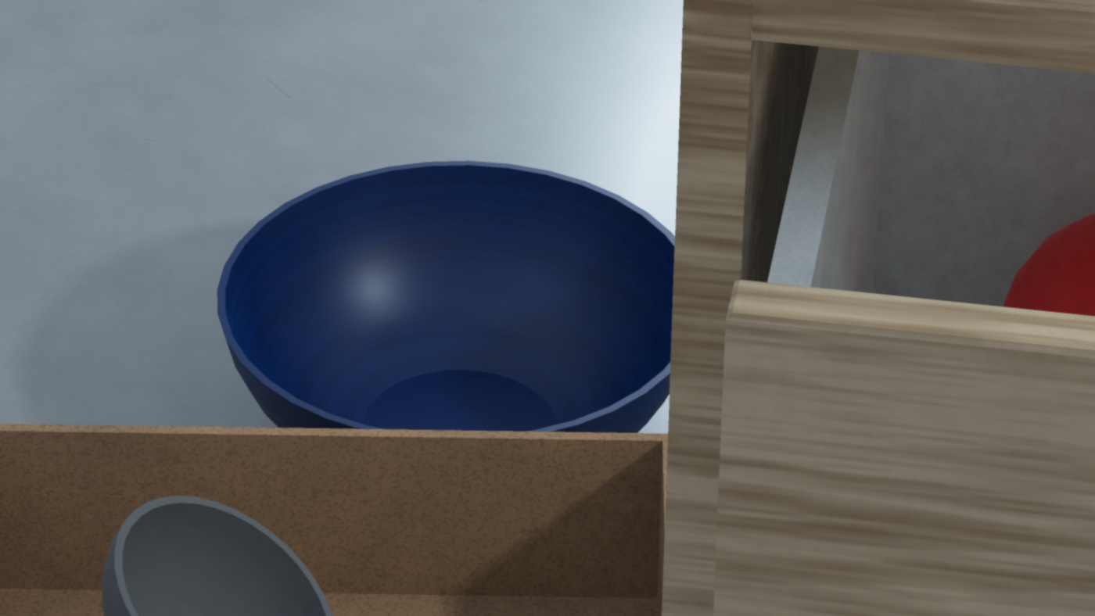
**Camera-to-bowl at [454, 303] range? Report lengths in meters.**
roughly 1.95 metres

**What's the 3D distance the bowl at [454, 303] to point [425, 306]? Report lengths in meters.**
roughly 0.01 metres

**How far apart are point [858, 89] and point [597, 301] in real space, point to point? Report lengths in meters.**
roughly 0.94 metres

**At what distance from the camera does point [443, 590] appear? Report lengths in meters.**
roughly 1.82 metres

